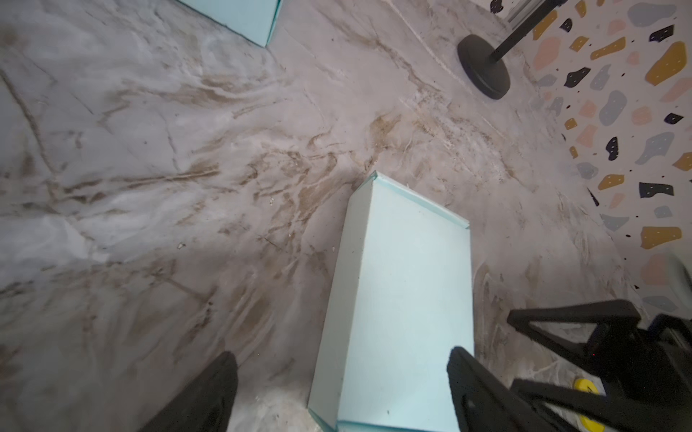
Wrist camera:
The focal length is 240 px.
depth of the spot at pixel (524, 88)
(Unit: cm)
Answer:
About 49.5 cm.
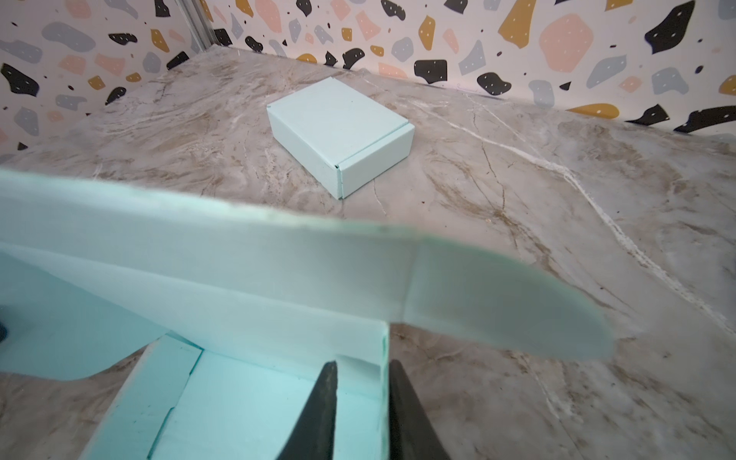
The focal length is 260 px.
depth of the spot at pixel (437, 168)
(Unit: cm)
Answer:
About 29.8 cm.
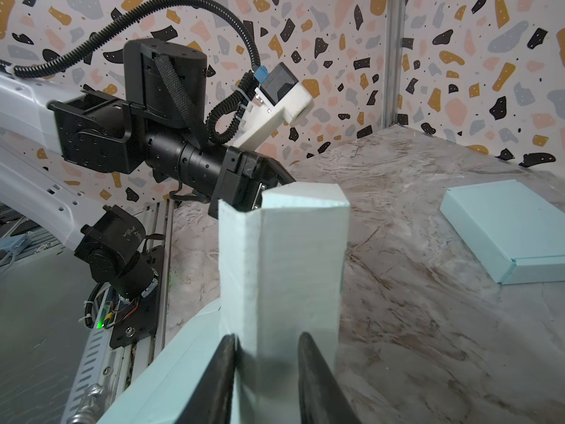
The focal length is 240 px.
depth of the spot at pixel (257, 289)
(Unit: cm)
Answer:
About 8.0 cm.
